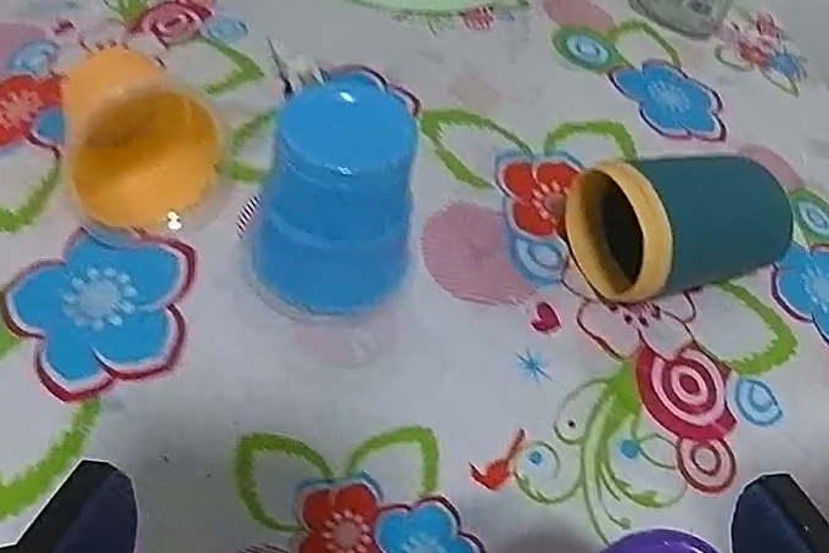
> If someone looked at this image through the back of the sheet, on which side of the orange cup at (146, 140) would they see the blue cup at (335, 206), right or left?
Left.
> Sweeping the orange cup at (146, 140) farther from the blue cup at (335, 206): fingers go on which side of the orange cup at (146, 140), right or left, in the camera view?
Right.
